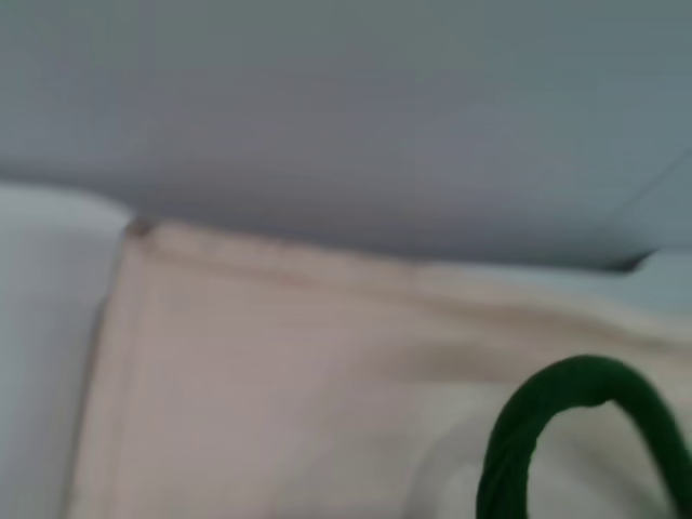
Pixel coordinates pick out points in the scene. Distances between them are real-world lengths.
- distance the point at x=186, y=39 and the point at x=301, y=160
Answer in a sentence.
- The real-world distance between the point at x=186, y=39 and the point at x=301, y=160 is approximately 3.7 inches.
- distance from camera to the point at x=186, y=39? Answer in a sentence.
- Along the camera's viewing axis, the point at x=186, y=39 is 10.9 inches out.
- What's the distance between the point at x=200, y=31 and the point at x=68, y=69? Answer in a sentence.
- The distance from the point at x=200, y=31 to the point at x=68, y=69 is 2.5 inches.
- Where along the depth axis is the point at x=104, y=135, counting from the camera? Answer in a sentence.
- The z-distance from the camera to the point at x=104, y=135 is 12.9 inches.
- Checking: how far is the point at x=301, y=160 from my camera right now? Answer in a sentence.
- The camera depth at the point at x=301, y=160 is 13.8 inches.
- camera to the point at x=98, y=175 longer than camera to the point at x=68, y=69? Return a boolean.
- True
- The point at x=200, y=31 and the point at x=231, y=130: which of them is farther from the lens? Answer in a sentence.
- When the point at x=200, y=31 and the point at x=231, y=130 are compared by camera distance, the farther is the point at x=231, y=130.
- If you stretched a string from the point at x=231, y=130 straight to the point at x=104, y=135, how long would it be? Answer in a sentence.
- The real-world distance between the point at x=231, y=130 and the point at x=104, y=135 is approximately 2.5 inches.
